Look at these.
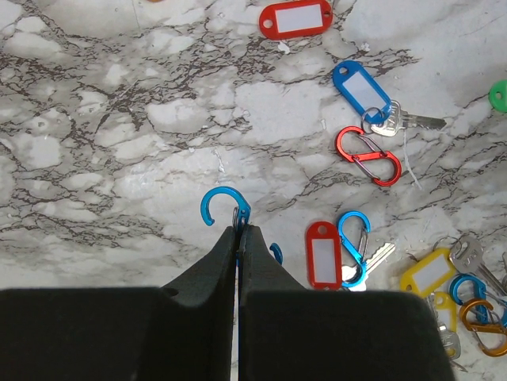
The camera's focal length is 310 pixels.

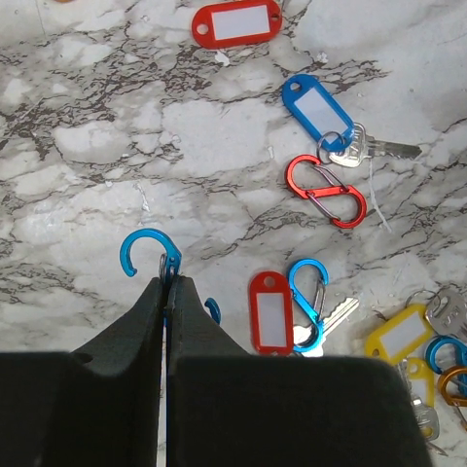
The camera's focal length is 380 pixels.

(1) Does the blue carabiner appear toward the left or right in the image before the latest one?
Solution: right
